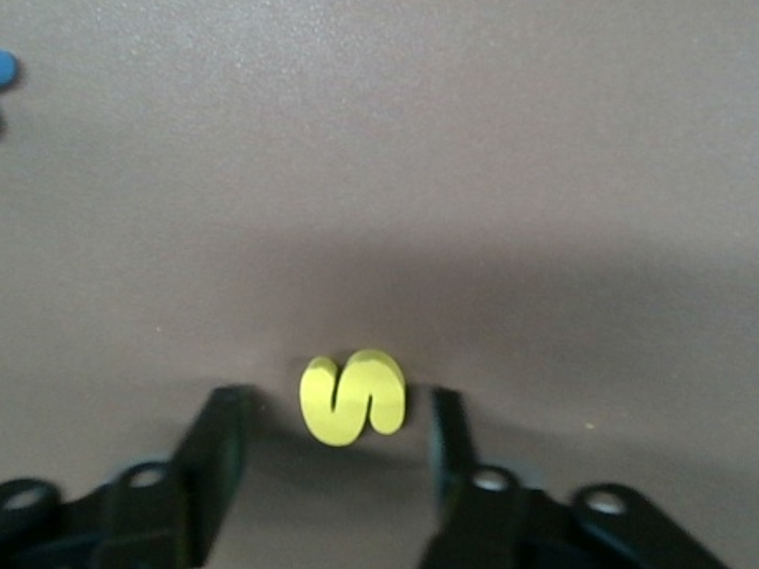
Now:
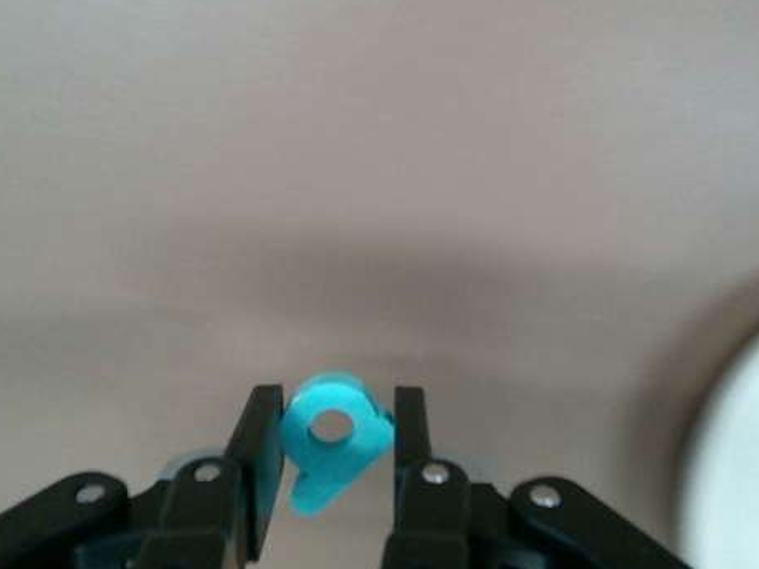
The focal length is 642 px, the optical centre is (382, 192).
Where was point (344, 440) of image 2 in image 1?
moved
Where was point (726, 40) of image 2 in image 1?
out of view
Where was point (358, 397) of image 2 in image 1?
moved
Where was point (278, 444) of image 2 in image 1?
on the gripper
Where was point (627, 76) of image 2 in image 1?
out of view
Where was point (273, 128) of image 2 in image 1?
[572, 254]
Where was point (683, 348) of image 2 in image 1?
out of view
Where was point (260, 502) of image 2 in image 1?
on the gripper
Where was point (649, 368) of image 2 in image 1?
out of view
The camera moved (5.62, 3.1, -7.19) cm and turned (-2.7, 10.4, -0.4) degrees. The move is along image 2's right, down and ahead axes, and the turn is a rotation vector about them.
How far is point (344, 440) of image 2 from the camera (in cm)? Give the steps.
In image 1: it moved, so can't triangulate
Estimated depth: about 15.2 cm
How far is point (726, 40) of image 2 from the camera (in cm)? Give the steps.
In image 1: out of view, so can't triangulate
Estimated depth: about 25.3 cm
